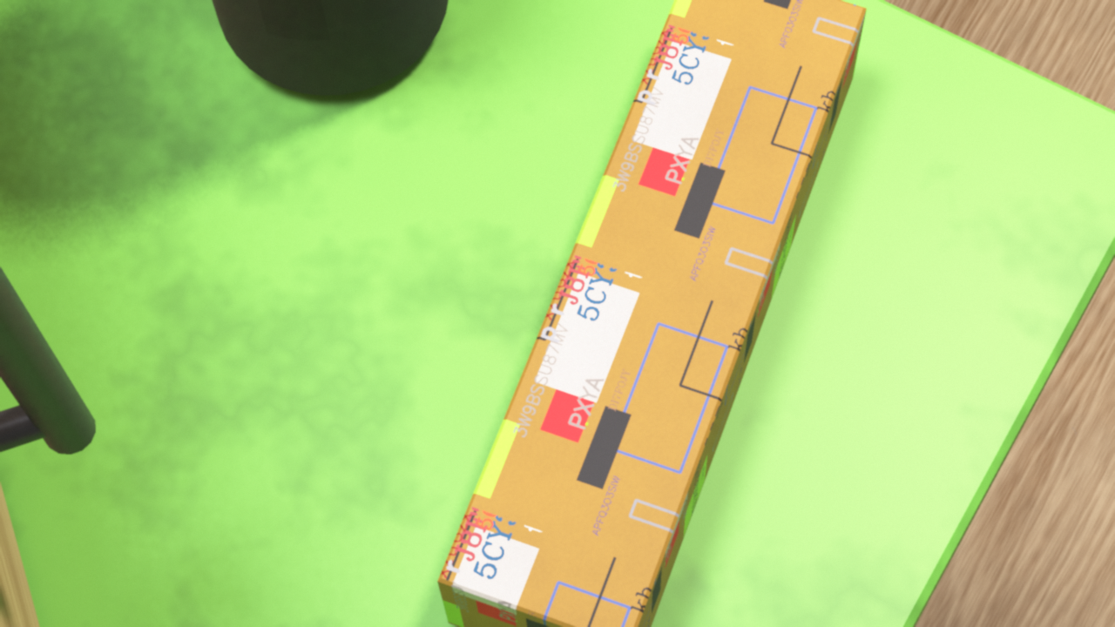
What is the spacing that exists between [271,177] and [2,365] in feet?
0.590

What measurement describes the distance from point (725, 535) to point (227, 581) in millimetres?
120

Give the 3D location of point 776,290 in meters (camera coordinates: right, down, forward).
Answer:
(0.055, -0.006, 0.572)

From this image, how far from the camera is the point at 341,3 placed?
549mm

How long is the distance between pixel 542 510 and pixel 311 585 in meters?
0.068

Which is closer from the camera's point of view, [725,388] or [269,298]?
[725,388]

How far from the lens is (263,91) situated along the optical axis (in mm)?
598

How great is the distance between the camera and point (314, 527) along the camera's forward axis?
1.807 feet

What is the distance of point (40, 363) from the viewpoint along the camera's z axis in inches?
16.61

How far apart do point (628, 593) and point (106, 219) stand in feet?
0.580

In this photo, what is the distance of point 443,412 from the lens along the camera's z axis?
22.11 inches

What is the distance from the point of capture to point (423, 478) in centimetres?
55.5

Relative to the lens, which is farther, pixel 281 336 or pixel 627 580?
pixel 281 336

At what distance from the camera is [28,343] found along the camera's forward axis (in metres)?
0.413

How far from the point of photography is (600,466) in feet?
1.693

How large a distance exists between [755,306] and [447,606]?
0.100 m

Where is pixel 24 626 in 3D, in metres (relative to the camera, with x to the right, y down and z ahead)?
(-0.122, 0.072, 0.518)

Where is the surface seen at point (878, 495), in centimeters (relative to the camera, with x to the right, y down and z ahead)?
(7.8, 4.4, 55.0)

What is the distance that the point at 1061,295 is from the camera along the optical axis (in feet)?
1.869
